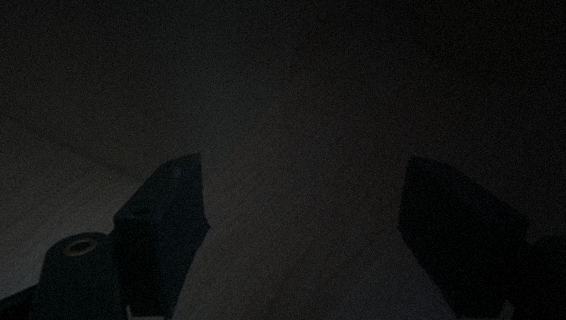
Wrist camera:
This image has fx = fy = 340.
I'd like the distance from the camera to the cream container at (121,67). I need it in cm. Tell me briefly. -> I'd estimate 11.6 cm.
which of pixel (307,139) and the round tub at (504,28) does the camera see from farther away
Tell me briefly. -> It would be the round tub at (504,28).
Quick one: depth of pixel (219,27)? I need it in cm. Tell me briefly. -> Around 12.1 cm.
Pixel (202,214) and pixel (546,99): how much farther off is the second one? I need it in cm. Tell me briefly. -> That's about 15.3 cm.
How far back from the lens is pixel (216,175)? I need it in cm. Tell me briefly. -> That's 17.5 cm.
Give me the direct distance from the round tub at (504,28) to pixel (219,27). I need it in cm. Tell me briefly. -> Roughly 21.5 cm in a straight line.
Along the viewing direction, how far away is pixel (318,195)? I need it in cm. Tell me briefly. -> It's 17.4 cm away.
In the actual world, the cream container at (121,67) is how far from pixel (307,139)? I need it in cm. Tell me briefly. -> Estimated: 11.1 cm.
